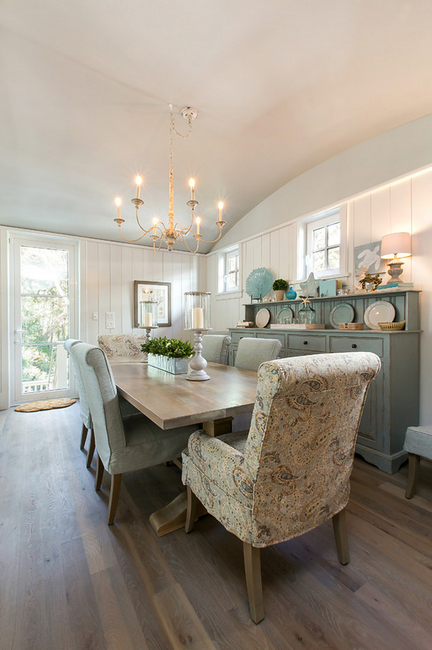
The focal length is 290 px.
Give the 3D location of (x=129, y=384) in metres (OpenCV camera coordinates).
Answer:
(-0.53, 0.37, 1.79)

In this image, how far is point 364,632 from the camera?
105cm

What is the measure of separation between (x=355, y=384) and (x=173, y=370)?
1.41 metres

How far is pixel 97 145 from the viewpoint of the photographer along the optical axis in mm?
2680

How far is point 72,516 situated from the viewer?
1.71m

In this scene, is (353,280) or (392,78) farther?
(353,280)

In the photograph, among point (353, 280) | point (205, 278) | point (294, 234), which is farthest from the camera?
point (205, 278)

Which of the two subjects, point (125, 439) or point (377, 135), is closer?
point (125, 439)

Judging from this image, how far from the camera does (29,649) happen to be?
3.29 ft

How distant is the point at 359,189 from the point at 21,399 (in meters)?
4.72

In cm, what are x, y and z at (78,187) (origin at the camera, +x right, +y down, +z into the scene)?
(-151, -151, 324)

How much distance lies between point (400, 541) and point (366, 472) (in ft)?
2.41

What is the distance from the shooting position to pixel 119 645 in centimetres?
101

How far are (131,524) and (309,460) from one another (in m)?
1.17

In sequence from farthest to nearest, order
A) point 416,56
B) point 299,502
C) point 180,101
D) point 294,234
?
point 294,234 > point 180,101 > point 416,56 > point 299,502

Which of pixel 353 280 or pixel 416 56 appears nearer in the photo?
pixel 416 56

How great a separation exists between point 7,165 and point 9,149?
9.4 inches

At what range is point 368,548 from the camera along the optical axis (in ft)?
4.74

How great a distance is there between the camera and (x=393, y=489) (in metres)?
1.96

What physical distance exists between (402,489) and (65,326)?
4266mm

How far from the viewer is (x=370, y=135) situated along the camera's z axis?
8.48 feet

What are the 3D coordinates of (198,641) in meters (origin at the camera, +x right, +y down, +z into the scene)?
(-0.06, 1.10, 1.02)

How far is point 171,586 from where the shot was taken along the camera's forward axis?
1.24 meters
